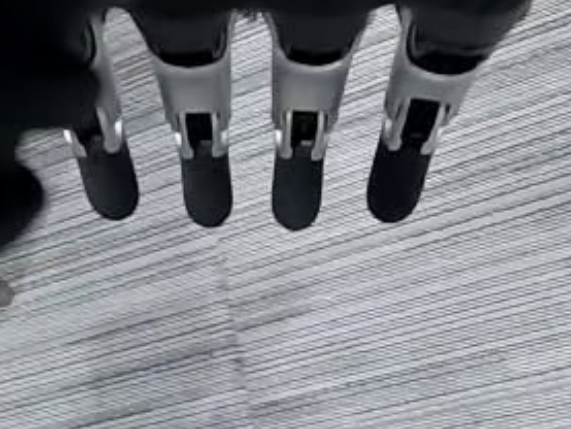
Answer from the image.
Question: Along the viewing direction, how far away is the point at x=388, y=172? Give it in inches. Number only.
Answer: 7.0

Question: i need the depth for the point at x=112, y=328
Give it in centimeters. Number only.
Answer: 67.8

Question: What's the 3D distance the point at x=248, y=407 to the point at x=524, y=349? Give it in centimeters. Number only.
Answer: 26.2

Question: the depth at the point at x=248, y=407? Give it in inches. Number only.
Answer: 24.4

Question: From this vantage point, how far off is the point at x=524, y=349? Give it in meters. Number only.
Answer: 0.590

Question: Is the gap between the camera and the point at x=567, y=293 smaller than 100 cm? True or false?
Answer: true

